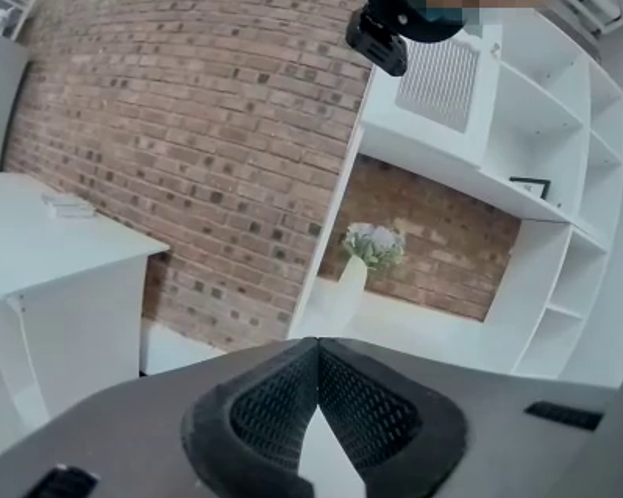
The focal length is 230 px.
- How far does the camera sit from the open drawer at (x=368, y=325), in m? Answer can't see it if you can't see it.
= can't see it
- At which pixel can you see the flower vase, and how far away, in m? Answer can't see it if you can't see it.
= (x=363, y=255), 0.607 meters
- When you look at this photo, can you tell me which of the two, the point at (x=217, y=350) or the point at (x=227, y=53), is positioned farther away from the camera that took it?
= point at (x=217, y=350)
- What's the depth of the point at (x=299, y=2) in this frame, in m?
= 0.626
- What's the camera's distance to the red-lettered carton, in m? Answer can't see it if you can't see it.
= can't see it
